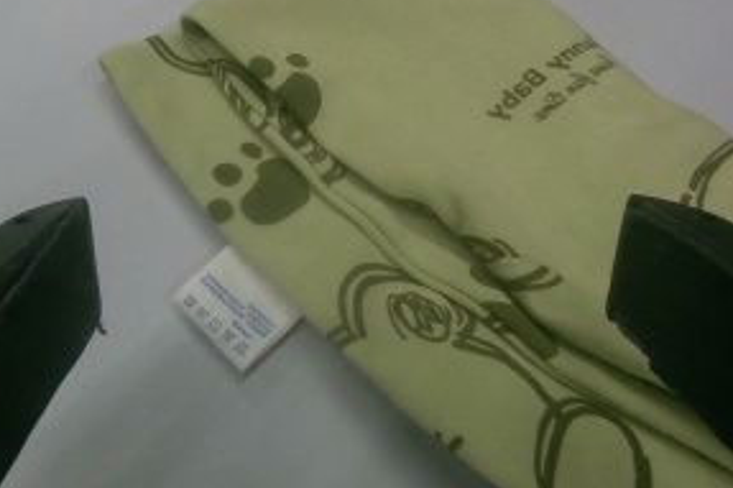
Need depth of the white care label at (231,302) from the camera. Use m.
0.137 m.

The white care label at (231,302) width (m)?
0.026 m.

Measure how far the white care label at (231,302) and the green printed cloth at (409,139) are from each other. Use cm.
6.7 cm.

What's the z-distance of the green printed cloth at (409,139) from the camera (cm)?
15.7 cm.

